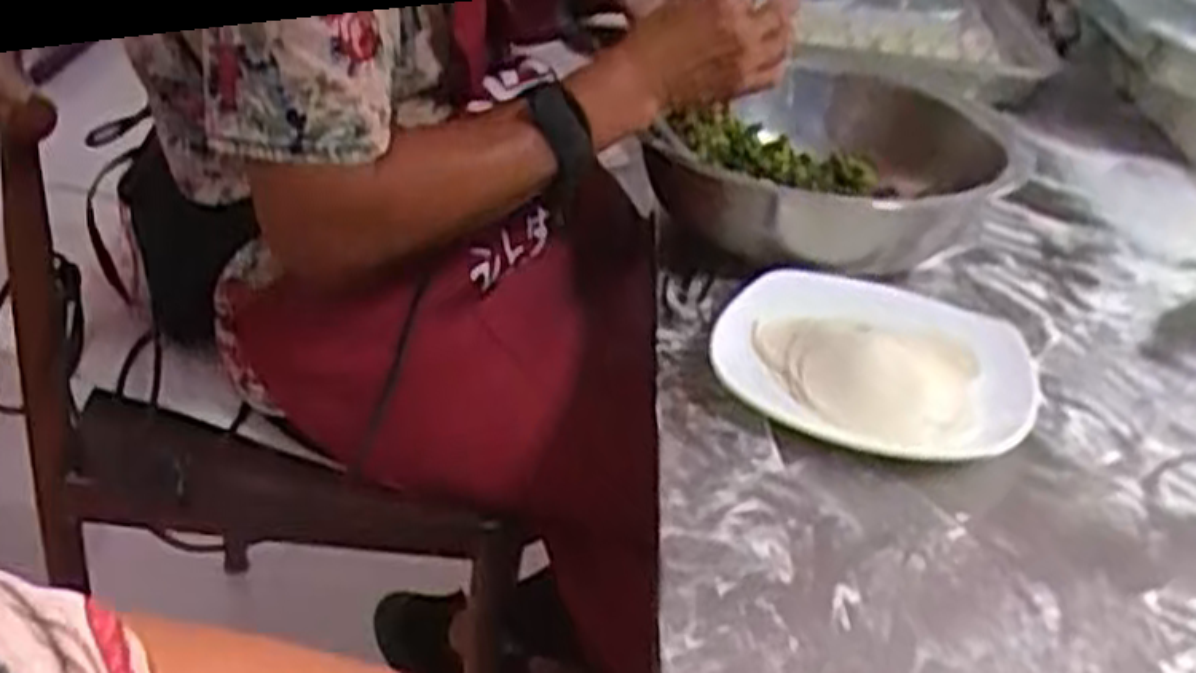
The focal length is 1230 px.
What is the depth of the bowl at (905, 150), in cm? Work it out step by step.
Edges: (641, 140), (1027, 179)
True size ≈ 24.9 cm
Apparent size = √((1027 − 641)² + (179 − 140)²) = 388 px
Depth = focal length × true size / apparent size = 1230 × 24.9 / 388 = 78.9 cm
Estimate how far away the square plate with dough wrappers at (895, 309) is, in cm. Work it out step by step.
Edges: (711, 328), (1038, 409)
True size ≈ 18.5 cm
Apparent size = √((1038 − 711)² + (409 − 328)²) = 337 px
Depth = focal length × true size / apparent size = 1230 × 18.5 / 337 = 67.5 cm
